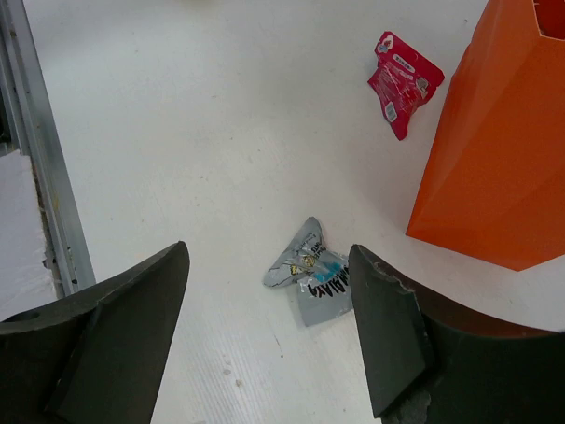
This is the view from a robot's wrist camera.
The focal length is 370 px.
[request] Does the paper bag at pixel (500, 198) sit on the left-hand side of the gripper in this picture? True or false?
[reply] False.
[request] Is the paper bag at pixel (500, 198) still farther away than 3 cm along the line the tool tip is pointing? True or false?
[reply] True.
